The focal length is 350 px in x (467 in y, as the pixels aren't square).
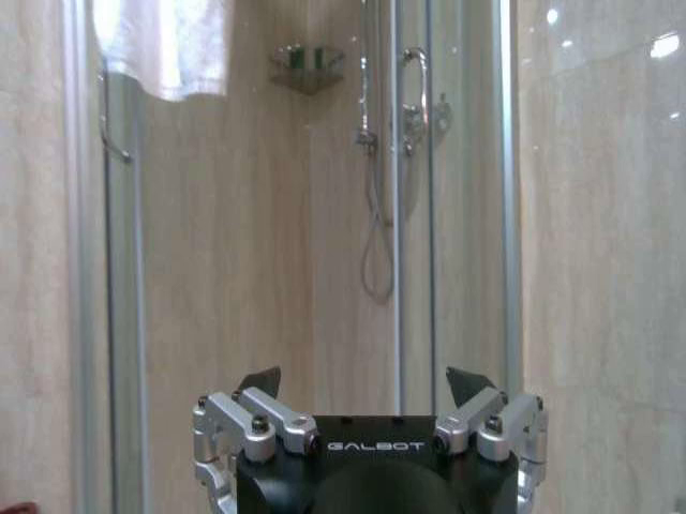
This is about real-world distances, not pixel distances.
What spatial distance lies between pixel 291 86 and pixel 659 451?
144.8 centimetres

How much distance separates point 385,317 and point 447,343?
0.786 ft

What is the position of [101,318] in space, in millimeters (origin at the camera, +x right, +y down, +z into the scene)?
(-663, 114, 934)

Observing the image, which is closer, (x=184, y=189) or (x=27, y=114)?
(x=27, y=114)

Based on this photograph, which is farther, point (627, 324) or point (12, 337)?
point (12, 337)

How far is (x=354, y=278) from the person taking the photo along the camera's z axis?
4.431 ft

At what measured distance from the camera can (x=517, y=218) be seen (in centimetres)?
92.1

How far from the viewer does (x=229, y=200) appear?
1.304 metres

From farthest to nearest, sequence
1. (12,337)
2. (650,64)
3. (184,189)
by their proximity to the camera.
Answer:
(184,189)
(12,337)
(650,64)

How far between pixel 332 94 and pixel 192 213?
2.190 ft

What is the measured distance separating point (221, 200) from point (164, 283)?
0.968ft

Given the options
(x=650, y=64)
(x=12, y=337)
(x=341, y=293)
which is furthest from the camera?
(x=341, y=293)

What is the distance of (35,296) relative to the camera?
3.004 feet

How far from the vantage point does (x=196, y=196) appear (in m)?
1.219

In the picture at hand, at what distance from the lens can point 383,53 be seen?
1.219 meters

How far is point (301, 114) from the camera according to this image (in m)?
1.531

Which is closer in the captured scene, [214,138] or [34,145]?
[34,145]

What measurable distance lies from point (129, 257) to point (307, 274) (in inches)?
34.84

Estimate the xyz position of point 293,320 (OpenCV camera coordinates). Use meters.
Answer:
(-0.231, 0.185, 1.481)

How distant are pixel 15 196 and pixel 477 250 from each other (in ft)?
4.075

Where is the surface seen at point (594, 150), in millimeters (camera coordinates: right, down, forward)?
(567, -193, 802)

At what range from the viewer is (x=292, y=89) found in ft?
4.908

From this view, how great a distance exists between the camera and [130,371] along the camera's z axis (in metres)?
0.682
